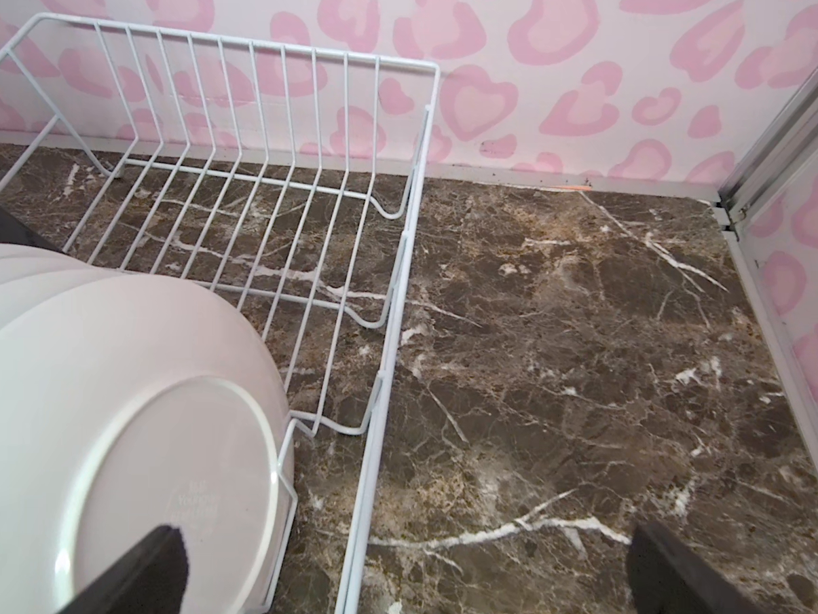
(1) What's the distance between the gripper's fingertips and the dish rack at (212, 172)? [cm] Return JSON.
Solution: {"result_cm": 42.9}
